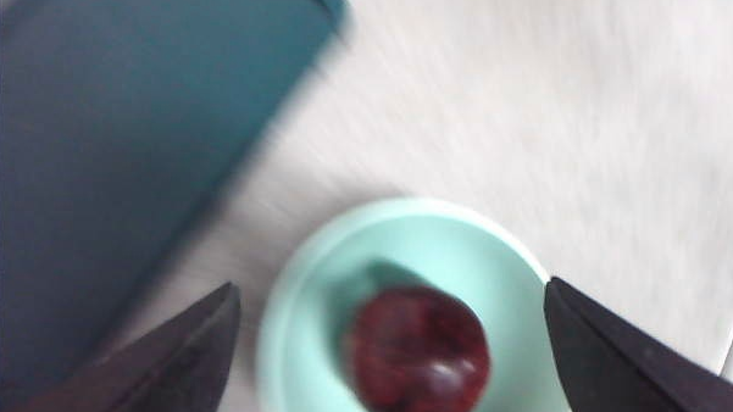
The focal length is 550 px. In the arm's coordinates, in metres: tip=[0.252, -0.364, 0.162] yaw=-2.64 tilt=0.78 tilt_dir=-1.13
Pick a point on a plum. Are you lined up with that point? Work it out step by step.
Plum: pixel (420, 360)
Spot straight below the gripper: (382, 341)
Gap right in the picture ≈ 0.014 m
Gap up in the picture ≈ -0.006 m
Picture right, in the arm's axes = (cos(yaw), sin(yaw)) = (cos(-2.64), sin(-2.64)) = (-0.877, -0.481)
Picture up, in the arm's axes = (-sin(yaw), cos(yaw)) = (0.481, -0.877)
Move = gap right × picture right + gap up × picture up = 0.014 × (-0.877, -0.481) + (-0.006) × (0.481, -0.877) = (-0.015, -0.001) m
Goal = tip + move = (0.252, -0.364) + (-0.015, -0.001) = (0.237, -0.365) m
Length of the move = √((-0.015)² + (-0.001)²) = 0.015 m
Lined up (within 0.02 m)? 0.015 < 0.02, so yes
